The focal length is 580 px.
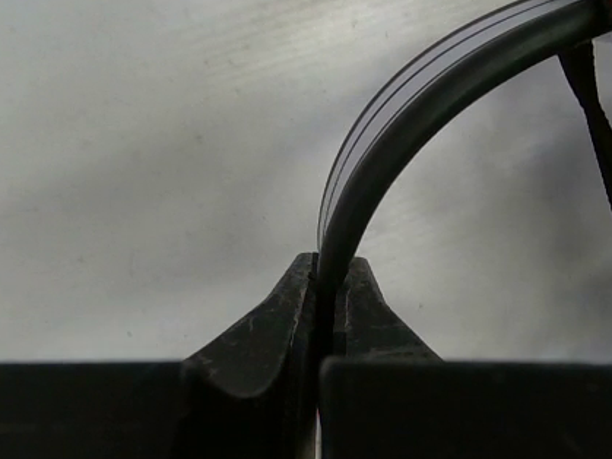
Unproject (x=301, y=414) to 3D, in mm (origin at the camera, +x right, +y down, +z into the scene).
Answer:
(-1, 29, 90)

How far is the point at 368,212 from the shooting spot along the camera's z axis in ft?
0.363

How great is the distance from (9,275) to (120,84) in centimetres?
8.3

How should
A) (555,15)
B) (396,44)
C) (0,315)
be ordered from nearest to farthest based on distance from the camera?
(555,15) < (396,44) < (0,315)

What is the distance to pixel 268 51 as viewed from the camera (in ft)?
0.675

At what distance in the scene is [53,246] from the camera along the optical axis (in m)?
0.221

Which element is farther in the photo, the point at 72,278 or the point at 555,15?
the point at 72,278

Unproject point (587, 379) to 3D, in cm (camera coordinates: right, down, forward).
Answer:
(1.7, 0.9, 3.3)

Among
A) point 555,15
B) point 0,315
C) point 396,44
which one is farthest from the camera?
point 0,315

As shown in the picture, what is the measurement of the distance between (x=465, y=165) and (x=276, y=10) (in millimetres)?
92

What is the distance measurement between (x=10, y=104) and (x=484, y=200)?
178 mm

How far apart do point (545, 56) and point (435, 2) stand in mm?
116

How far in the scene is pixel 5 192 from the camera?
0.215 meters

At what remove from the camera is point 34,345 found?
0.759ft

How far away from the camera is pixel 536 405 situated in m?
0.032

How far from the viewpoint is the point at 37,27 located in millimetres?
201

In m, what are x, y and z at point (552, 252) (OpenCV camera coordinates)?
(0.103, 0.010, 0.231)

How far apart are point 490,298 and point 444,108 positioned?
0.152 m

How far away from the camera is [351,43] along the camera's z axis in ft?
0.676

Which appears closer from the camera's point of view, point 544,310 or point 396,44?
point 396,44

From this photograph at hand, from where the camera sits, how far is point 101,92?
0.207m

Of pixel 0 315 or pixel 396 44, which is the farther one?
pixel 0 315

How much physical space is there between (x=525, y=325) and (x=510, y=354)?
0.047 feet
